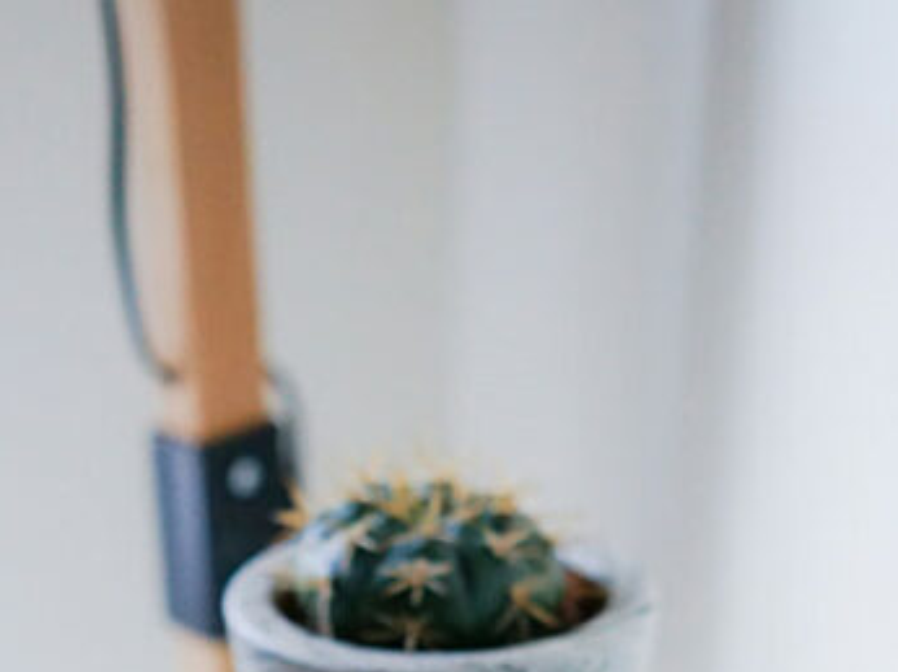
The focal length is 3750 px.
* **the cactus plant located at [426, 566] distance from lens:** 97 cm
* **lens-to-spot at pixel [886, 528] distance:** 109 cm
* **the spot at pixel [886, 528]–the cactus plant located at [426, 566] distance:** 18 cm
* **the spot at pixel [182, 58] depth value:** 108 cm
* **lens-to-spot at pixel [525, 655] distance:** 96 cm
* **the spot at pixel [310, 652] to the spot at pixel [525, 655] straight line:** 6 cm
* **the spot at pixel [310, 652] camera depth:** 97 cm
